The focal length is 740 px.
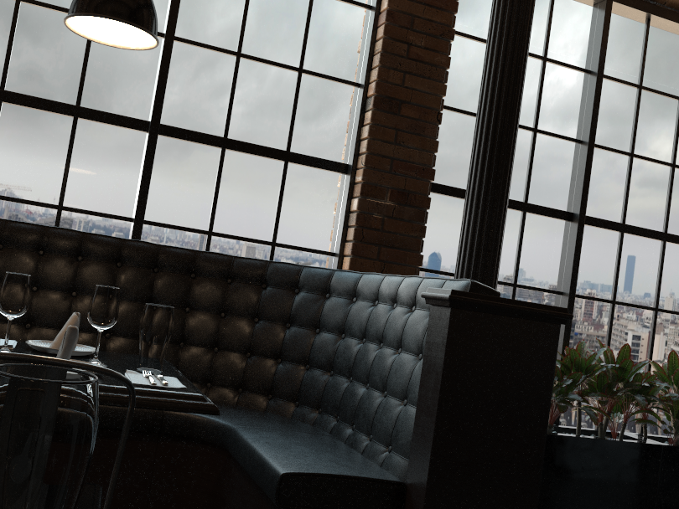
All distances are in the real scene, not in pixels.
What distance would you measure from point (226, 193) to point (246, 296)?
908mm

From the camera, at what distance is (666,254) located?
5529 mm

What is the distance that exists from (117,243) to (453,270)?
2.24 m

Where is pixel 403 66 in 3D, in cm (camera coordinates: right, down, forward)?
(39, -115, 454)

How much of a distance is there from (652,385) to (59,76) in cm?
399

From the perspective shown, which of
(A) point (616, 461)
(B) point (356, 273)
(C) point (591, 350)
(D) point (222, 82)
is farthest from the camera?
(C) point (591, 350)

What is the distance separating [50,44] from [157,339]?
243 centimetres

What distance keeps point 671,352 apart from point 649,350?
0.37 meters

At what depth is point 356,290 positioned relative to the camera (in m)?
3.40

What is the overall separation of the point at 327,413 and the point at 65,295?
4.41 feet

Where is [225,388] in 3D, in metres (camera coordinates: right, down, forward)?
(-0.55, 0.64, 3.56)

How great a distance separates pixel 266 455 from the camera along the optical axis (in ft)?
8.31

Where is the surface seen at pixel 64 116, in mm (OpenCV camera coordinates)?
(-1503, -755, 4026)

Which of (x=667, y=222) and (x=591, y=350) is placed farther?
(x=667, y=222)

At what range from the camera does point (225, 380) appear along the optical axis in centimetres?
357

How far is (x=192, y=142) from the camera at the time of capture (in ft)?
14.0

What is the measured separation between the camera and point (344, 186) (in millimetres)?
4617

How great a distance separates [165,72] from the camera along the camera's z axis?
4.14 m

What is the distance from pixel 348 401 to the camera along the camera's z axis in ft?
10.2

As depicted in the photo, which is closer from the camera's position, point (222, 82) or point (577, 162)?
point (222, 82)

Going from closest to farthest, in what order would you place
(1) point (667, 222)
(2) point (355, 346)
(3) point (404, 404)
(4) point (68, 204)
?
1. (3) point (404, 404)
2. (2) point (355, 346)
3. (4) point (68, 204)
4. (1) point (667, 222)

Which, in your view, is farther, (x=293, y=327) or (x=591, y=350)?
(x=591, y=350)

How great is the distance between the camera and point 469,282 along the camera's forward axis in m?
2.62
